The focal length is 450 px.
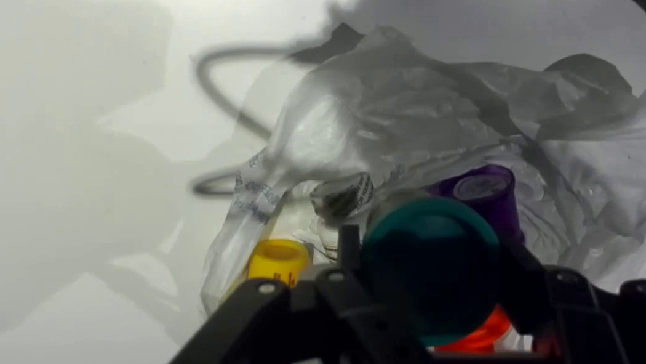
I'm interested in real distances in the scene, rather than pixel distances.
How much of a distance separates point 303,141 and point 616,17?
7.86 inches

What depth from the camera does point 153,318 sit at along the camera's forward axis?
1.153 ft

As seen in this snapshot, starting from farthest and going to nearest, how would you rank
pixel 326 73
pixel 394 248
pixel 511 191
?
pixel 511 191, pixel 326 73, pixel 394 248

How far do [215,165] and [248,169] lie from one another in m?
0.05

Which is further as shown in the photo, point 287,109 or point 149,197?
point 149,197

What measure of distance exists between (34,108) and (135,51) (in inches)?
2.88

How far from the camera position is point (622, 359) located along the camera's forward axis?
8.4 centimetres

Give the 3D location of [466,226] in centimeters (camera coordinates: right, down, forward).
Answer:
(4.8, 1.5, 14.9)

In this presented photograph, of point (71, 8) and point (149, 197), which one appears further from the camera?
point (149, 197)

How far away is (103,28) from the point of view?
26.0 centimetres

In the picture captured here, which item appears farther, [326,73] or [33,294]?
[33,294]

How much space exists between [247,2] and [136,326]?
25.7 cm

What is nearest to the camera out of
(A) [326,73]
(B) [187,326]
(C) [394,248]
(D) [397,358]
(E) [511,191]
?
(D) [397,358]

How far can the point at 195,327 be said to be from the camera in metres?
0.36

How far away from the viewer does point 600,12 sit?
0.856 feet

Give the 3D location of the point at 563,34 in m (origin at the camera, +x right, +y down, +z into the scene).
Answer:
(0.144, -0.088, 0.266)

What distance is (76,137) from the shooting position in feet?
0.94

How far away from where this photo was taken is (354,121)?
247 mm

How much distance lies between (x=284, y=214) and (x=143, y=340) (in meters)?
0.17

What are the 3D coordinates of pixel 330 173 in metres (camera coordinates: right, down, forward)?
(0.004, -0.005, 0.257)

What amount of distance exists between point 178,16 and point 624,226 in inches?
11.74

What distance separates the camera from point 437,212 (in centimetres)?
14.8

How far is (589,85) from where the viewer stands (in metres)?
0.25
